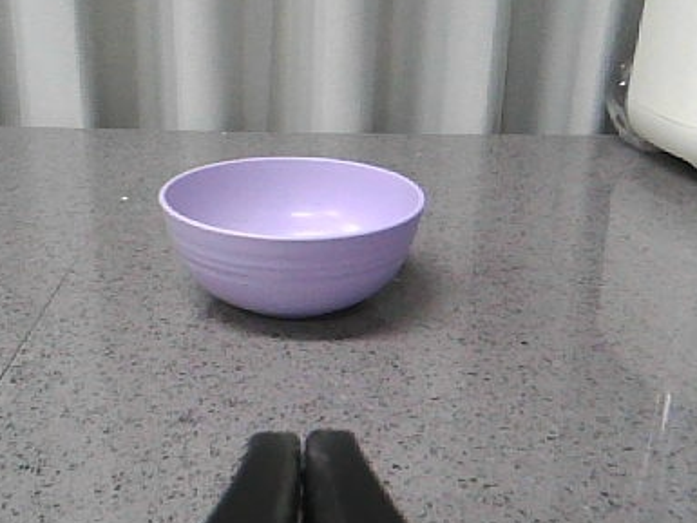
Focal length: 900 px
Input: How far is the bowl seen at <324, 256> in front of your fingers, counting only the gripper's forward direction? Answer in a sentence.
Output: Projected onto the approach axis, the distance from the fingertips to the bowl seen at <324, 256> comes to 27.1 cm.
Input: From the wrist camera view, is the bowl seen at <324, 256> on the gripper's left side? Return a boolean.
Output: false
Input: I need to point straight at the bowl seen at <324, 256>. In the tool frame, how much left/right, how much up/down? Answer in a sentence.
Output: The sideways and vertical offset from the gripper's axis to the bowl seen at <324, 256> is 1.2 cm right and 6.4 cm down.
